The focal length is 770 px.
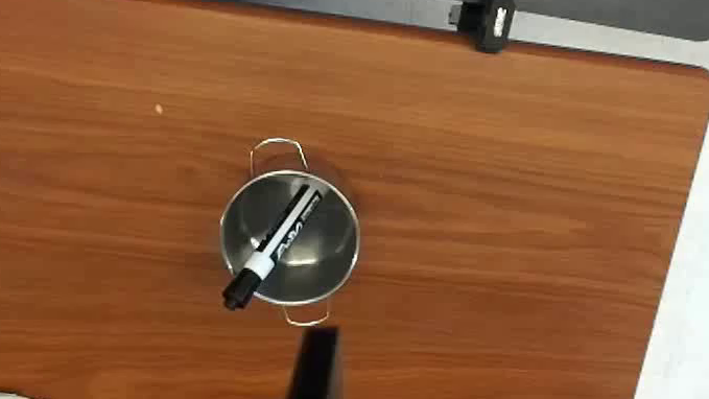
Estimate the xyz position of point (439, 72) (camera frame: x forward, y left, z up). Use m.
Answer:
(0.554, -0.061, 0.090)

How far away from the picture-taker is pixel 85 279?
0.60 m

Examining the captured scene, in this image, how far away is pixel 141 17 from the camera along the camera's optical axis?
54.8 cm

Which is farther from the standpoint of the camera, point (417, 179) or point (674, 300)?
point (674, 300)

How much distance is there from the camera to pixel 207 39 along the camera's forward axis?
0.55m

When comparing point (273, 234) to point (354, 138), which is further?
point (354, 138)

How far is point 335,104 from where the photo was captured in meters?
0.56

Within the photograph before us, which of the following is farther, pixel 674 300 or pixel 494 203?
pixel 674 300

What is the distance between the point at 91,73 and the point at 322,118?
16.1 centimetres

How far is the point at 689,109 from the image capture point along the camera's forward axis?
0.56m

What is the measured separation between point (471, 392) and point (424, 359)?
0.166 ft

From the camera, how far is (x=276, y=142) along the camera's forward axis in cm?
56.9

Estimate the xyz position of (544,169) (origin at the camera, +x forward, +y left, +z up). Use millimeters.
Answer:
(570, -143, 23)

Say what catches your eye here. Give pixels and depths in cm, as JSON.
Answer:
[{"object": "reddish-brown wooden desk", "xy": [501, 229], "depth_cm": 58.3}, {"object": "metal cup", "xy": [324, 253], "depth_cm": 55.1}, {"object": "marker", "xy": [281, 238], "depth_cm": 50.2}]

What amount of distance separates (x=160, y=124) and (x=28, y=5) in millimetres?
112

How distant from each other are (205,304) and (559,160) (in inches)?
11.57

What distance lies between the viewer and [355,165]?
57.2 cm

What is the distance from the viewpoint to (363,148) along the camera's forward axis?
56.9 cm
